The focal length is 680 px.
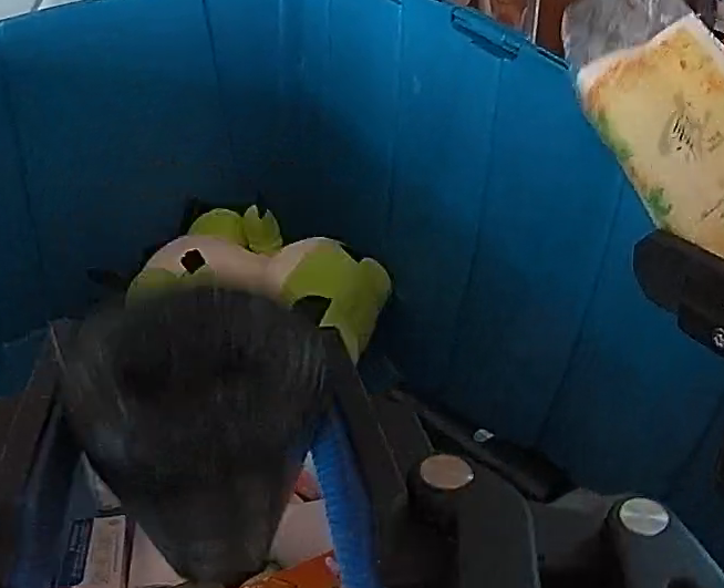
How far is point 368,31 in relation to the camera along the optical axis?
0.45 metres

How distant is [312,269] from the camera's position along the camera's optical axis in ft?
1.60

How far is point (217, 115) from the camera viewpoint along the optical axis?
0.54 metres

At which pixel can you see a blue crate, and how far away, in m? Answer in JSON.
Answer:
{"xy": [303, 107], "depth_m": 0.548}

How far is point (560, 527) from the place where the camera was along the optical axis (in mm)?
89

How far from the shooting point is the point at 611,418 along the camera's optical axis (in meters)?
0.37

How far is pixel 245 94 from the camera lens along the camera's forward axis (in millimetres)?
540

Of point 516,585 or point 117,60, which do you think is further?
point 117,60

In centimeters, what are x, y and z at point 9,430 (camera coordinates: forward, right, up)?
(8.7, -4.9, -2.1)

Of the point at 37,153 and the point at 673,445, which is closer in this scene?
the point at 673,445

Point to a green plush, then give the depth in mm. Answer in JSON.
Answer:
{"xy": [270, 262], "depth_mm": 511}

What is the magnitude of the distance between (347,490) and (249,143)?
50.5cm

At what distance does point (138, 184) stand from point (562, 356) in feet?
1.18

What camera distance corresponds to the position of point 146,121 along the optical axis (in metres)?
0.51

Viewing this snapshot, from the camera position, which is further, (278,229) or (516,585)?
(278,229)

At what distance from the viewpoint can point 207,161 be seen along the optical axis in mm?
556

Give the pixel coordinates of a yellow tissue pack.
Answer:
[702, 141]

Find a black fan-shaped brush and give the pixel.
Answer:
(193,406)

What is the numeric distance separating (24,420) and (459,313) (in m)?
0.39

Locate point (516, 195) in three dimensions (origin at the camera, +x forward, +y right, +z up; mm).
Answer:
(378, 89, 52)

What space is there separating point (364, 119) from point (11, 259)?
1.013 feet
